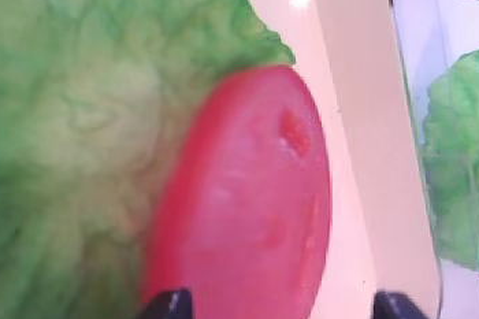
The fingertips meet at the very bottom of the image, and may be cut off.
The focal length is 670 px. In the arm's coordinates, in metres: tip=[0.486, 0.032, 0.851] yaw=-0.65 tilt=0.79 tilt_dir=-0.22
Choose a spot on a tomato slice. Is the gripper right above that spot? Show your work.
Tomato slice: at (244, 226)
Spot straight below the gripper: (180, 283)
Offset right in the image ≈ 0.019 m
Offset up in the image ≈ 0.010 m
Image right, in the arm's axes = (cos(yaw), sin(yaw)) = (cos(-0.65), sin(-0.65)) = (0.796, -0.605)
Image up, in the arm's axes = (-sin(yaw), cos(yaw)) = (0.605, 0.796)
Move = offset right · image right + offset up · image up = 0.019 · (0.796, -0.605) + 0.010 · (0.605, 0.796) = (0.021, -0.004) m
Goal = tip + move = (0.486, 0.032) + (0.021, -0.004) = (0.507, 0.028) m
Length of the move = √(0.021² + (-0.004)²) = 0.021 m
Lined up (within 0.02 m)? 0.021 ≥ 0.02, so no
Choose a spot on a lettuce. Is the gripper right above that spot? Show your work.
Lettuce: at (19, 138)
Spot straight below the gripper: (180, 283)
Offset right in the image ≈ -0.025 m
Offset up in the image ≈ 0.031 m
Image right, in the arm's axes = (cos(yaw), sin(yaw)) = (cos(-0.65), sin(-0.65)) = (0.796, -0.605)
Image up, in the arm's axes = (-sin(yaw), cos(yaw)) = (0.605, 0.796)
Move = offset right · image right + offset up · image up = -0.025 · (0.796, -0.605) + 0.031 · (0.605, 0.796) = (-0.001, 0.040) m
Goal = tip + move = (0.486, 0.032) + (-0.001, 0.040) = (0.485, 0.072) m
Length of the move = √((-0.001)² + 0.040²) = 0.040 m
Lined up (within 0.02 m)? 0.040 ≥ 0.02, so no
